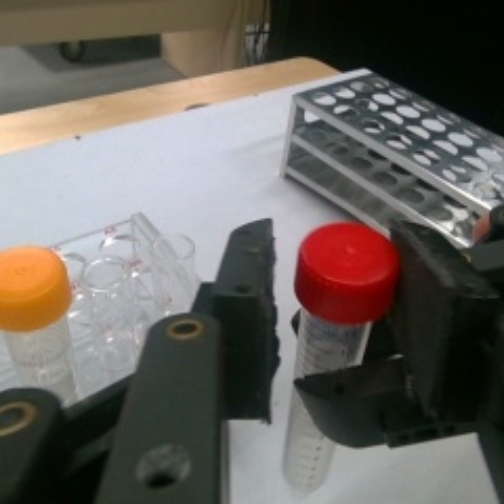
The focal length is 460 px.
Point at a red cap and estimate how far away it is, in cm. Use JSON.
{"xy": [349, 263], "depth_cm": 9.4}
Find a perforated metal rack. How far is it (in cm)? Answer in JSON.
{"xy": [385, 152], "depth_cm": 30.3}
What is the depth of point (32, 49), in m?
2.12
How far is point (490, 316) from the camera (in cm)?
6.9
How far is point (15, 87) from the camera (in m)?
1.83
